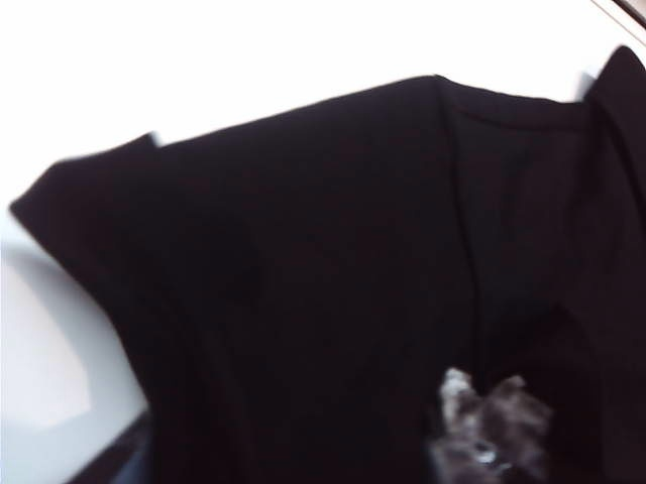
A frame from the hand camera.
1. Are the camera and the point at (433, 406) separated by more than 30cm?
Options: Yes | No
No
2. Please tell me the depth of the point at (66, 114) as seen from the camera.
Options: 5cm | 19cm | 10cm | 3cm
10cm
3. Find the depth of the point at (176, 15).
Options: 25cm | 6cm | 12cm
12cm
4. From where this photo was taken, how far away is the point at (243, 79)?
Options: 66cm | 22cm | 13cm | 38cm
13cm
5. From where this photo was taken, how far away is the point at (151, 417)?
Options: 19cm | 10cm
10cm
